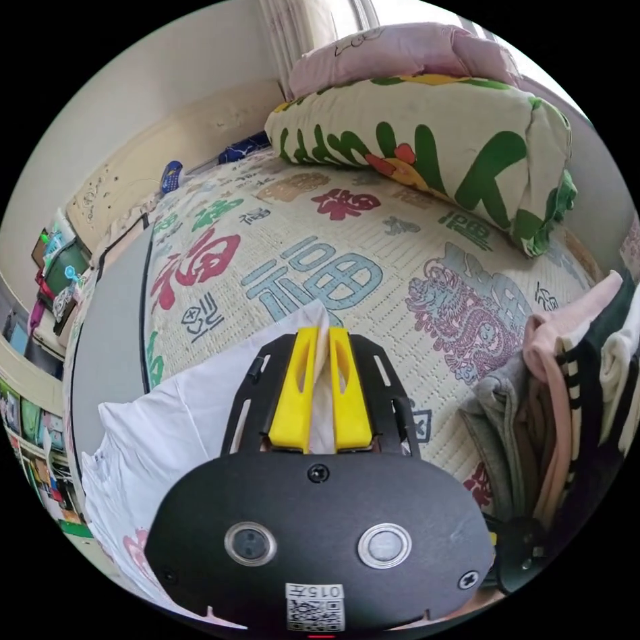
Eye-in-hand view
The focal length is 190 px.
* **depth order the spot at (463, 268) vs the spot at (187, 451) - farther:** The spot at (463, 268).
* **the spot at (388, 182) depth (from camera):** 37.7 centimeters.
* **camera proximity the spot at (274, 207) vs the spot at (243, 365):** The spot at (243, 365).
